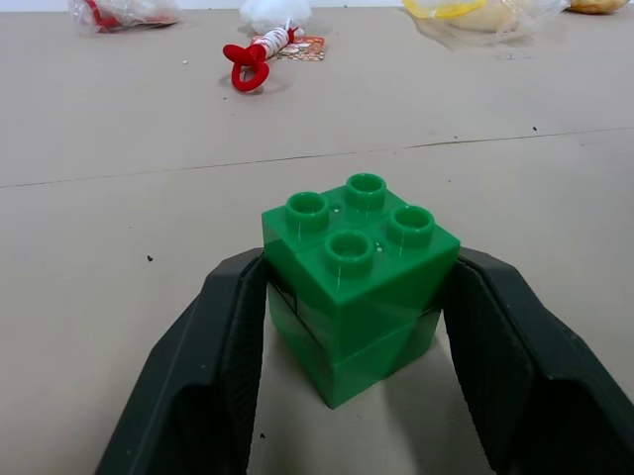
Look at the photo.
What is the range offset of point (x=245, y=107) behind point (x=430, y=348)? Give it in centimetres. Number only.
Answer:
12.8
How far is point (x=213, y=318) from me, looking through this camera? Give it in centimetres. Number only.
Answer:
7.0
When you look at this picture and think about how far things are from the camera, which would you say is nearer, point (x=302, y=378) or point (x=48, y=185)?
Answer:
point (x=302, y=378)
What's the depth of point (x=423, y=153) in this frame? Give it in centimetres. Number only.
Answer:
18.9
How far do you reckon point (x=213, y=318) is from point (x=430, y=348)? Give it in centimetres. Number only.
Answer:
5.8
